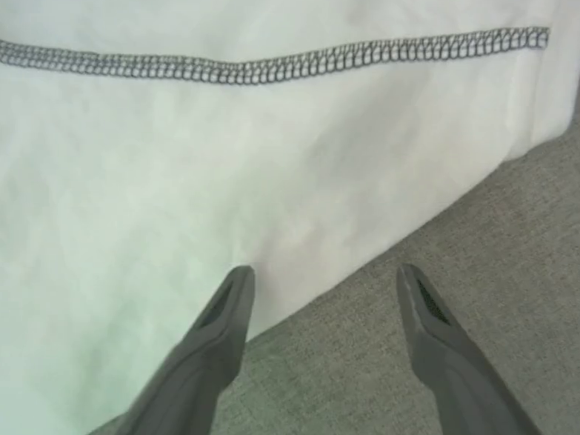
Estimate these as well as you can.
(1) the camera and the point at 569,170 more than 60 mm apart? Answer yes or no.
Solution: Yes.
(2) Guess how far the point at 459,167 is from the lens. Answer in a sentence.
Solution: The camera is 118 mm from the point at 459,167.
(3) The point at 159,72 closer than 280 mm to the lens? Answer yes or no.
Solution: Yes.
